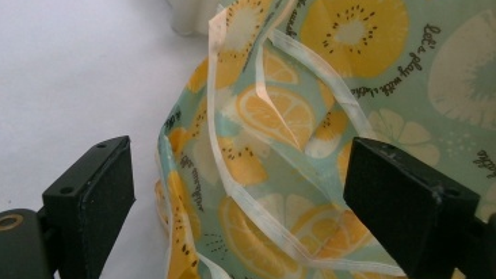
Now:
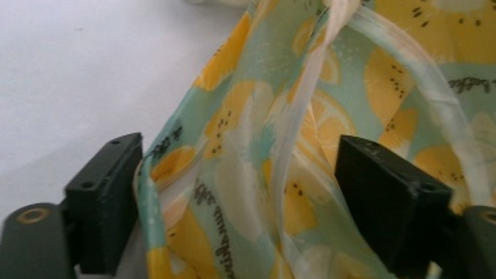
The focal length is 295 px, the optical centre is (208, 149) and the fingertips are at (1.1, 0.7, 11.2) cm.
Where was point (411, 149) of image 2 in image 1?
[342, 140]
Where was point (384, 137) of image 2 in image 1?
[321, 130]
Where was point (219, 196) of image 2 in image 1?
[196, 162]
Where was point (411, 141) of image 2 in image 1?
[342, 134]
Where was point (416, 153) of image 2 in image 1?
[343, 143]
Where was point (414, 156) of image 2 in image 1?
[343, 145]
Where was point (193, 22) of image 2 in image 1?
[181, 49]
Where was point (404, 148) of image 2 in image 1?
[336, 139]
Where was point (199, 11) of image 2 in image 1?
[187, 41]
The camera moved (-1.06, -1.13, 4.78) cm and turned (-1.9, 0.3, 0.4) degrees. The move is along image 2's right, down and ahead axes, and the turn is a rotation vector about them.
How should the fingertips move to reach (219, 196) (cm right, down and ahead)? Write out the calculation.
Same point in image 1: (196, 162)
Lens distortion: small
With the camera's turn undone = (196, 162) rotated by (1.9, -0.3, -0.4) degrees = (195, 152)
Shift in y = 152 - 196 = -44 px
Pixels from centre = 152 - 149 = 3 px
Depth = (focal length * move down - pixels from centre * move ahead) / shift = (295 * (-1.13) - 3 * 4.78) / (-44) = (-333.35 - 14.34) / (-44) = -347.69 / (-44) = 7.9 cm
Right of the camera = (x - centre x) * depth / focal length = (219 - 208) * 7.9 / 295 = 0.3 cm
Down from the camera = (y - centre y) * depth / focal length = (196 - 149) * 7.9 / 295 = 1.3 cm
From the fingertips = (right, down, depth) - fingertips = (0.3, 1.3, 7.9) - (1.1, 0.7, 11.2) = (-0.8, 0.6, -3.3) cm
Between the fingers? maybe
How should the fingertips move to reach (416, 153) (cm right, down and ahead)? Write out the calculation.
Same point in image 1: (343, 143)
Lens distortion: small
With the camera's turn undone = (343, 143) rotated by (1.9, -0.3, -0.4) degrees = (341, 132)
Shift in x = 341 - 416 = -75 px
Pixels from centre = 341 - 208 = 133 px
Depth = (focal length * move right - pixels from centre * move ahead) / shift = (295 * (-1.06) - 133 * 4.78) / (-75) = (-312.7 - 635.74) / (-75) = -948.44 / (-75) = 12.6 cm
Right of the camera = (x - centre x) * depth / focal length = (416 - 208) * 12.6 / 295 = 8.9 cm
Down from the camera = (y - centre y) * depth / focal length = (153 - 149) * 12.6 / 295 = 0.2 cm
From the fingertips = (right, down, depth) - fingertips = (8.9, 0.2, 12.6) - (1.1, 0.7, 11.2) = (7.8, -0.5, 1.4) cm
Between the fingers? no
